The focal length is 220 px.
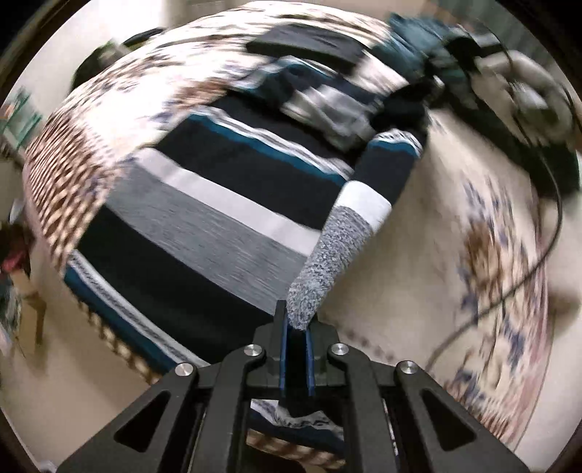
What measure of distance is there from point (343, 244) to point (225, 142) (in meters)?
0.229

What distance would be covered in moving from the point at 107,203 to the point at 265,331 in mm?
290

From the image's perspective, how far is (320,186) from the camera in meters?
0.247

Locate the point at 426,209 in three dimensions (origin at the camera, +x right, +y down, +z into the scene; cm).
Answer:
(18.7, -5.5, 27.1)

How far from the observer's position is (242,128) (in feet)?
0.906

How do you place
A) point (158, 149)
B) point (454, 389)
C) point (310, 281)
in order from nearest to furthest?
point (310, 281)
point (454, 389)
point (158, 149)

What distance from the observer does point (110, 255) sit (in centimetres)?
19.9

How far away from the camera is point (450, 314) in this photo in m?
0.227

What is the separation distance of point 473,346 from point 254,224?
335mm

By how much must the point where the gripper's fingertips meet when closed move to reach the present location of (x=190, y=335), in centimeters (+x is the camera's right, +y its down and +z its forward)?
(-9.5, 4.7, 5.1)

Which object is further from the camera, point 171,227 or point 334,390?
point 171,227

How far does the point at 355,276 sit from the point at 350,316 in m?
0.042

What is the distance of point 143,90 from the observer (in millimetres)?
332

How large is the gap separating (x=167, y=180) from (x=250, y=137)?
0.122m

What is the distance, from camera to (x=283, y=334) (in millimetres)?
94

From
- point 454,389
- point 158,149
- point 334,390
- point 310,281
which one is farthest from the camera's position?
point 158,149

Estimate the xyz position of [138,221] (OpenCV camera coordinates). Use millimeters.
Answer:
(-184, -32, 218)

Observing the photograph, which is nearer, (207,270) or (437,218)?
(207,270)

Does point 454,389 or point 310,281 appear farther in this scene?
point 454,389

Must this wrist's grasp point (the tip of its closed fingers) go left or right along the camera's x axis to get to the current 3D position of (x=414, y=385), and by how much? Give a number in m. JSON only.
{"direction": "right", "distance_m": 0.043}

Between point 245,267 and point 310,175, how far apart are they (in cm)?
12.9

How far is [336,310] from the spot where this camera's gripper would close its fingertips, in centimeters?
9.5

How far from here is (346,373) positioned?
6.9cm

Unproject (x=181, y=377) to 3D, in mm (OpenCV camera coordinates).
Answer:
(-40, 46, 63)

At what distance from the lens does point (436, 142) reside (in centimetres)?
33.4

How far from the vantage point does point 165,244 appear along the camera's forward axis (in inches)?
8.32

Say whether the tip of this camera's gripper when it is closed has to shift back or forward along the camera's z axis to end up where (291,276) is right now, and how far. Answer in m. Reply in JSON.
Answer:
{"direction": "forward", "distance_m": 0.082}
